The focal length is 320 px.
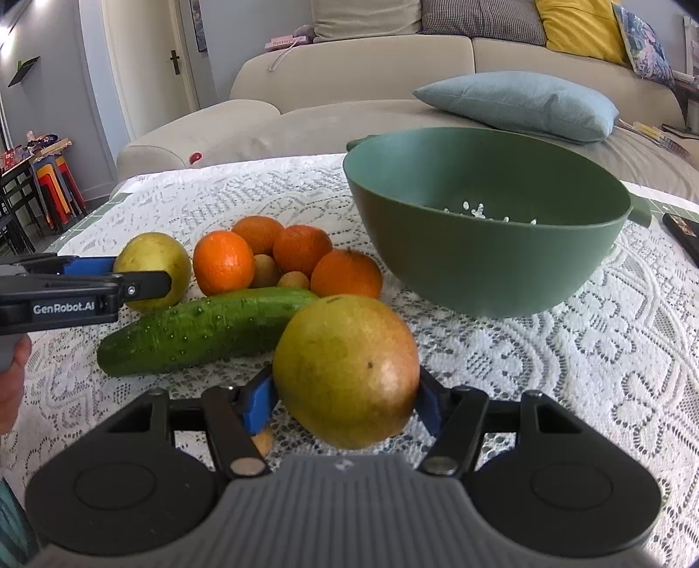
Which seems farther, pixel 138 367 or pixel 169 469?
pixel 138 367

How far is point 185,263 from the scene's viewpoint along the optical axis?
229 millimetres

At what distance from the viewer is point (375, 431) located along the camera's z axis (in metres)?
0.10

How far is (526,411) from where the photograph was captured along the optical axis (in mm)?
73

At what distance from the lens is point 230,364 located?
193mm

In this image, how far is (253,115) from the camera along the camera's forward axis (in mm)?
1006

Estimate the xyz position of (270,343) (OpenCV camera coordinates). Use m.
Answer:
(-0.042, 0.028, 0.182)

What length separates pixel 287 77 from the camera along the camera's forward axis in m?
1.08

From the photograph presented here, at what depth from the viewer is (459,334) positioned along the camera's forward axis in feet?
0.62

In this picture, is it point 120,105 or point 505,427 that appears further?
point 120,105

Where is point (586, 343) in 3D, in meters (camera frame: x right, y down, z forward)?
(0.152, 0.031, 0.164)

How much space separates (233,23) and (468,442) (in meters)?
1.80

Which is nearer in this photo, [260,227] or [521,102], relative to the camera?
[260,227]

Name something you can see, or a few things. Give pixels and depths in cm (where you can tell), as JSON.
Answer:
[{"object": "full cucumber", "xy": [205, 327], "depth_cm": 17.1}, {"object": "green colander", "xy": [487, 218]}, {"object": "reddish pear", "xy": [347, 372], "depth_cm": 10.6}]

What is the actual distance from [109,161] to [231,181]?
2143 millimetres

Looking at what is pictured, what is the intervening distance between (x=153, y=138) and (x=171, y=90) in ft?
7.14

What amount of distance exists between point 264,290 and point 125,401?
12.3 centimetres

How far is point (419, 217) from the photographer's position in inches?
5.42
